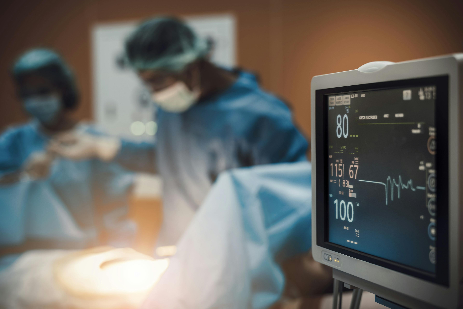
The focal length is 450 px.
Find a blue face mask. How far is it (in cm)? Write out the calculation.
Pixel: (43, 107)
Edges: (24, 105), (60, 110)
Size in the image = √((60 − 24)² + (110 − 105)²) = 36 px
Actual size ≈ 12.7 cm
Distance = focal length × actual size ÷ size in the image = 450 × 12.7 ÷ 36 = 158.8 cm
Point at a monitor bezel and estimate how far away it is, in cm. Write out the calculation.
Pixel: (440, 171)
Edges: (376, 84), (403, 273)
Size in the image = √((403 − 376)² + (273 − 84)²) = 191 px
Actual size ≈ 27.3 cm
Distance = focal length × actual size ÷ size in the image = 450 × 27.3 ÷ 191 = 64.3 cm
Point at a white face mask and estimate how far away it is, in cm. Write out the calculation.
Pixel: (176, 97)
Edges: (153, 100), (200, 94)
Size in the image = √((200 − 153)² + (100 − 94)²) = 47 px
Actual size ≈ 14.0 cm
Distance = focal length × actual size ÷ size in the image = 450 × 14.0 ÷ 47 = 134.0 cm
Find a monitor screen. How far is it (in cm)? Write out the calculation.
Pixel: (384, 173)
Edges: (377, 89), (390, 260)
Size in the image = √((390 − 377)² + (260 − 89)²) = 171 px
Actual size ≈ 25.5 cm
Distance = focal length × actual size ÷ size in the image = 450 × 25.5 ÷ 171 = 67.1 cm
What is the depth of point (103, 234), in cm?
156.1
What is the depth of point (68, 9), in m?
1.590
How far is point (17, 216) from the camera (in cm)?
143.2
